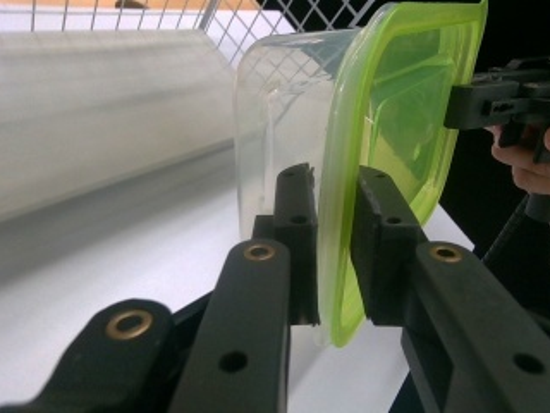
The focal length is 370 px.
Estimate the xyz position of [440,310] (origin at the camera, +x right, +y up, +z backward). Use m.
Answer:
(0.028, -0.017, -0.060)

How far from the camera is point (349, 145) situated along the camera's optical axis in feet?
0.31

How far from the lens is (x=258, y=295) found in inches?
2.46

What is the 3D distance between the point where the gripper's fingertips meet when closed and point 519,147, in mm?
203

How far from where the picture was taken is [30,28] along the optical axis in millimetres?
339

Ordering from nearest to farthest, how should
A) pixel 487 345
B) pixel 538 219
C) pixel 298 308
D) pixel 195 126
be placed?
pixel 487 345, pixel 298 308, pixel 538 219, pixel 195 126

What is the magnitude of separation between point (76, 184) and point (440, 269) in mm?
283

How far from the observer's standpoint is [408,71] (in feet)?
0.57

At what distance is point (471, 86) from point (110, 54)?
0.33 meters

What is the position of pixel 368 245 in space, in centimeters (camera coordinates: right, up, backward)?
(2.2, -0.9, -8.5)

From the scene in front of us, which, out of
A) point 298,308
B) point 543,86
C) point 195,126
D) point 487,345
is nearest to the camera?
point 487,345

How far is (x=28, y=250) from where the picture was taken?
0.26m

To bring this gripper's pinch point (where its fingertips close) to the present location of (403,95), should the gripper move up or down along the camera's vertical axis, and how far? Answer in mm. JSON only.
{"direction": "up", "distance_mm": 51}

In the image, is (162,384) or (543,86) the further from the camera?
(543,86)

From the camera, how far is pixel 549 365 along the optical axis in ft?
0.15

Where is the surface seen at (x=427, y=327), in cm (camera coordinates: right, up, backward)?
(3.0, -2.4, -7.0)

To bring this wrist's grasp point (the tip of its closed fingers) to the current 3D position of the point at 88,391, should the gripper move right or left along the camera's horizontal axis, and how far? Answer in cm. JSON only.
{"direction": "left", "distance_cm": 3.7}

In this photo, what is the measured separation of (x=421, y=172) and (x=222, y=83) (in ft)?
0.94

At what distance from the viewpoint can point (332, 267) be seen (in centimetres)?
10.4

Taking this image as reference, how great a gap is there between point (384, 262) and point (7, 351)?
24.1 cm

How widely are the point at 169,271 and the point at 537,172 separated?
0.28 metres

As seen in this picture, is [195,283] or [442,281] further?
[195,283]

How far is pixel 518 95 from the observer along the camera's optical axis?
0.653ft

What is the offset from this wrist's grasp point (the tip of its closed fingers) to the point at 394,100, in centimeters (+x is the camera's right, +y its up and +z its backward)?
(4.5, 4.7, -7.2)

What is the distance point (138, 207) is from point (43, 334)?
113mm

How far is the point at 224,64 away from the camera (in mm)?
455
